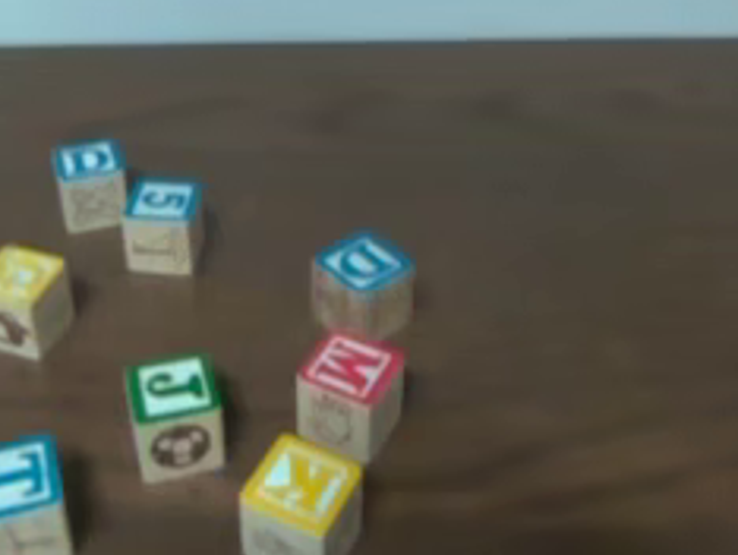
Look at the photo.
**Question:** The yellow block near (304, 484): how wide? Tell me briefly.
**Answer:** Probably around 0.029 m.

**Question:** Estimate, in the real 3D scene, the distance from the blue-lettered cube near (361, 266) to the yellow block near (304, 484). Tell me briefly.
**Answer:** Straight line: 0.109 m.

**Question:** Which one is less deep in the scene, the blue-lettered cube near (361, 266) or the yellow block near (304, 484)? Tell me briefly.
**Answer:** It's the yellow block.

